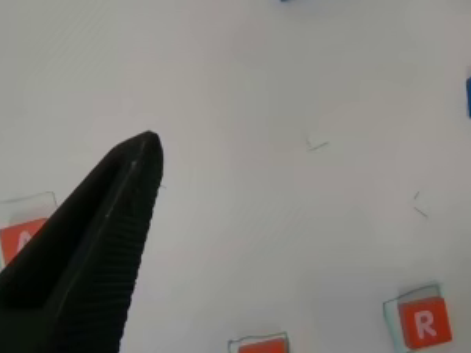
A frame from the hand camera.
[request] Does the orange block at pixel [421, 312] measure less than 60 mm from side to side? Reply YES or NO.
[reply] YES
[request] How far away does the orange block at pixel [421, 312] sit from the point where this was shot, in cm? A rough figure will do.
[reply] 34 cm
